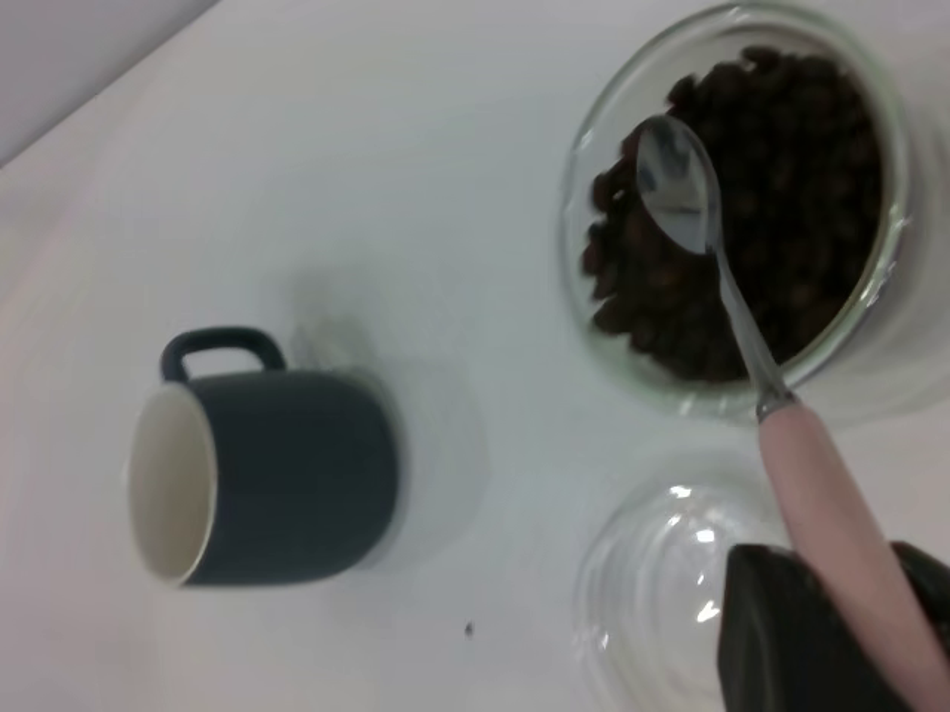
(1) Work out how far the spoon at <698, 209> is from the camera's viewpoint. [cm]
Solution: It's 20.5 cm away.
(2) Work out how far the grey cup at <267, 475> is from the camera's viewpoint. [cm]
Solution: It's 33.9 cm away.
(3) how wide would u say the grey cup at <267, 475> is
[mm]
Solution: It measures about 112 mm.
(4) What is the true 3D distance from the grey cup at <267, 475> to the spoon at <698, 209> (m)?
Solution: 0.199 m or so.
